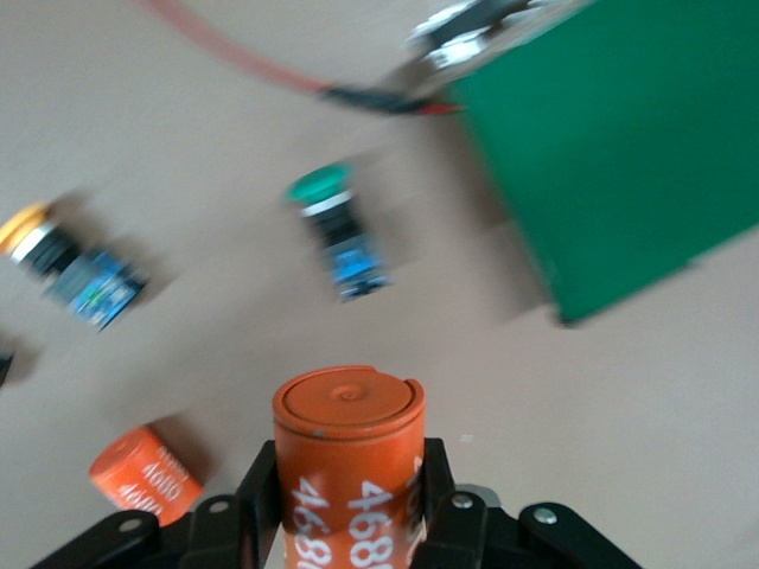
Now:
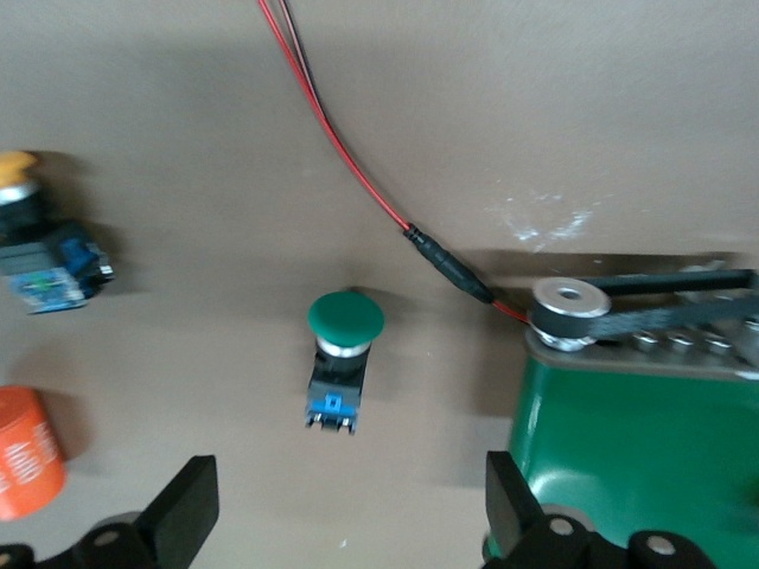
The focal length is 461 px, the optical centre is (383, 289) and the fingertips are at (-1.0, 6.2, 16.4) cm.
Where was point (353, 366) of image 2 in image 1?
[348, 216]
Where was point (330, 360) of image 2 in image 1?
[327, 221]
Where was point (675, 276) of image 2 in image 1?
out of view
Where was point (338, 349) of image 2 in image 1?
[322, 204]
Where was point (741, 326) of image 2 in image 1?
out of view
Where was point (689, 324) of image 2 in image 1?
out of view
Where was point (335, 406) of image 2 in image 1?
[356, 262]
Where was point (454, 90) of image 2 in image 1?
out of view
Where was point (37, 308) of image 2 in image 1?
[102, 322]
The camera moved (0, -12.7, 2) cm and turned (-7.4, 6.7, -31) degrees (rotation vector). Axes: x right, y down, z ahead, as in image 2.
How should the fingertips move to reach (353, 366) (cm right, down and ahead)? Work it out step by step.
In image 1: (348, 216)
Lens distortion: small
With the camera's turn undone = (348, 216) rotated by (7.4, -6.7, 31) degrees = (355, 132)
Disparity in y = 132 - 366 = -234 px
Pixels from centre = 132 - 289 = -157 px
Depth = (focal length · move down - pixels from centre · move ahead) / disparity = (461 · (-12.7) - (-157) · 2) / (-234) = (-5854.7 - (-314)) / (-234) = -5540.7 / (-234) = 23.7 cm
Right of the camera = (x - centre x) · depth / focal length = (353 - 383) · 23.7 / 461 = -1.5 cm
Down from the camera = (y - centre y) · depth / focal length = (366 - 289) · 23.7 / 461 = 4.0 cm
Offset = (right, down, depth) - fingertips = (-1.5, 4.0, 23.7) - (-1.0, 6.2, 16.4) = (-0.5, -2.2, 7.3) cm
Would the fingertips close on that exact spot? no
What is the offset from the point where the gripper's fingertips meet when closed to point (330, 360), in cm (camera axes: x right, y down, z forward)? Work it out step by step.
In image 1: (327, 221)
Lens distortion: small
With the camera's turn undone = (327, 221) rotated by (7.4, -6.7, 31) degrees = (333, 125)
Disparity in y = 125 - 360 = -235 px
Pixels from centre = 125 - 289 = -164 px
Depth = (focal length · move down - pixels from centre · move ahead) / disparity = (461 · (-12.7) - (-164) · 2) / (-235) = (-5854.7 - (-328)) / (-235) = -5526.7 / (-235) = 23.5 cm
Right of the camera = (x - centre x) · depth / focal length = (330 - 383) · 23.5 / 461 = -2.7 cm
Down from the camera = (y - centre y) · depth / focal length = (360 - 289) · 23.5 / 461 = 3.6 cm
Offset = (right, down, depth) - fingertips = (-2.7, 3.6, 23.5) - (-1.0, 6.2, 16.4) = (-1.7, -2.6, 7.1) cm
Would the fingertips close on that exact spot? no
